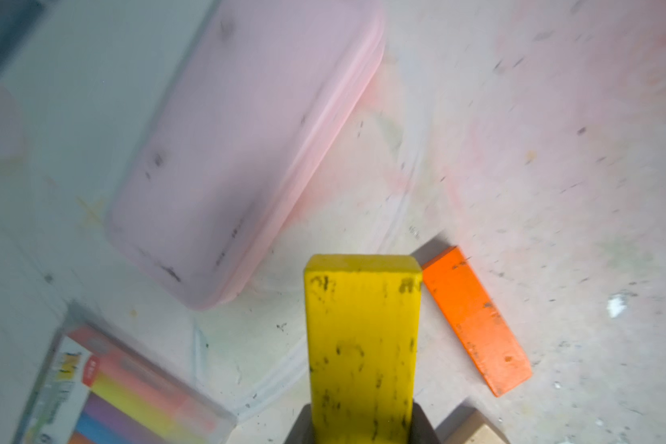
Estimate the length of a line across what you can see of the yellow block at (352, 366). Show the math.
Actual span ≈ 2.9 cm
Edge pixels: (309, 366), (415, 366)
Apparent span = 415 − 309 = 106 px
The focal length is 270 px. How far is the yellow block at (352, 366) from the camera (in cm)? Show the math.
Distance from the camera = focal length × actual span ÷ apparent span = 270 × 2.9 ÷ 106 = 7.4 cm
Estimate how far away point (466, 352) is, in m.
0.178
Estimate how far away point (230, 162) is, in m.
0.146
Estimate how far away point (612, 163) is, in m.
0.162
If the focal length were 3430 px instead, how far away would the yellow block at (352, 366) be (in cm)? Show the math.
Distance from the camera = focal length × actual span ÷ apparent span = 3430 × 2.9 ÷ 106 = 93.8 cm
